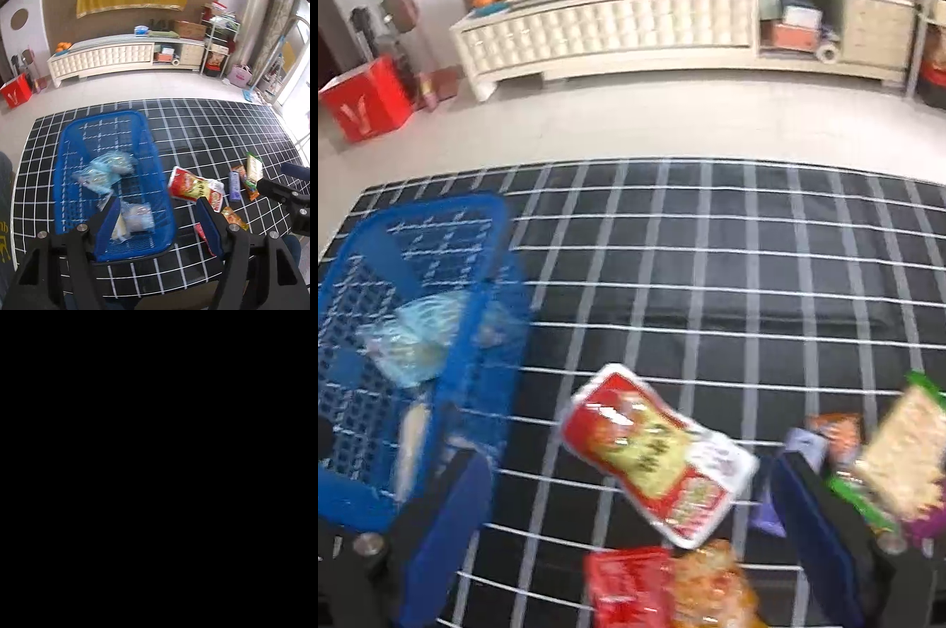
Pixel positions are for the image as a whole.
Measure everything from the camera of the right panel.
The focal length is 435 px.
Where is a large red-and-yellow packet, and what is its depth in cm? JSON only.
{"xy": [662, 460], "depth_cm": 29.9}
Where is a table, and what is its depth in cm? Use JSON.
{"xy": [840, 297], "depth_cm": 36.0}
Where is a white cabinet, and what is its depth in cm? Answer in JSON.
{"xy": [627, 28], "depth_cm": 125.1}
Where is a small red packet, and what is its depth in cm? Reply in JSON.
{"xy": [627, 609], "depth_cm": 26.0}
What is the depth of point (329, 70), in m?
2.368
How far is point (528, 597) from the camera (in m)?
0.276
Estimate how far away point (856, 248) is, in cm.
38.4
